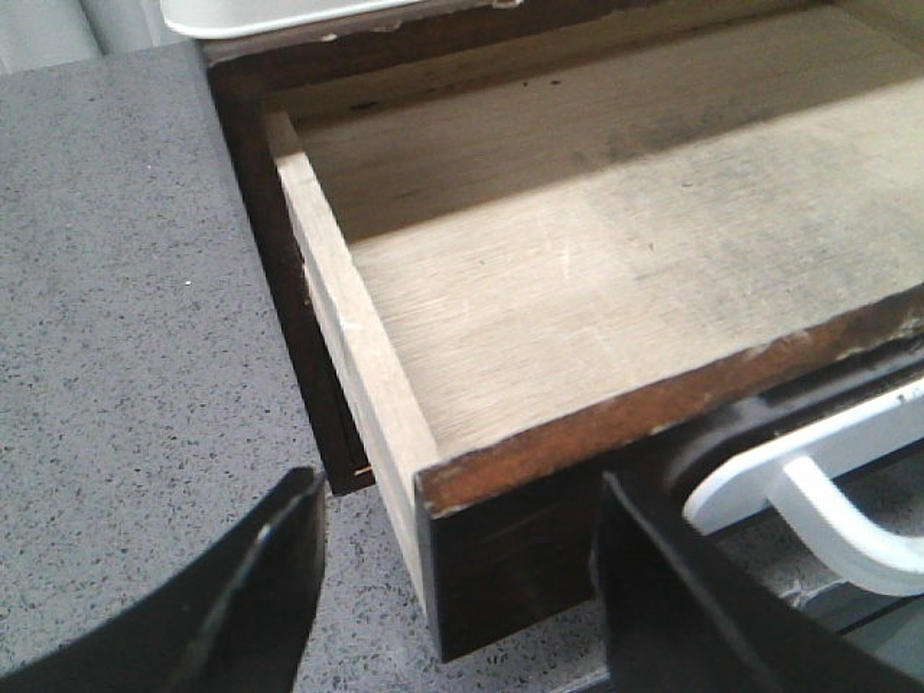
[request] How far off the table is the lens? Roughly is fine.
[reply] approximately 30 centimetres
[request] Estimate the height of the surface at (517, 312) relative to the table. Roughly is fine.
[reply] approximately 13 centimetres
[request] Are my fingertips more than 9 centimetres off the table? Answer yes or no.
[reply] yes
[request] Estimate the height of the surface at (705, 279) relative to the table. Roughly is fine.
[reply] approximately 12 centimetres
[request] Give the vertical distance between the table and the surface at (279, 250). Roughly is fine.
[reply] approximately 15 centimetres
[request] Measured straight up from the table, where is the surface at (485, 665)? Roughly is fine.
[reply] approximately 0 centimetres
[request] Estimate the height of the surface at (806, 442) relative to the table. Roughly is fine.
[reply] approximately 18 centimetres
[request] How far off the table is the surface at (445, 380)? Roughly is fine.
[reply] approximately 13 centimetres
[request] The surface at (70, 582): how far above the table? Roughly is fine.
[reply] approximately 0 centimetres
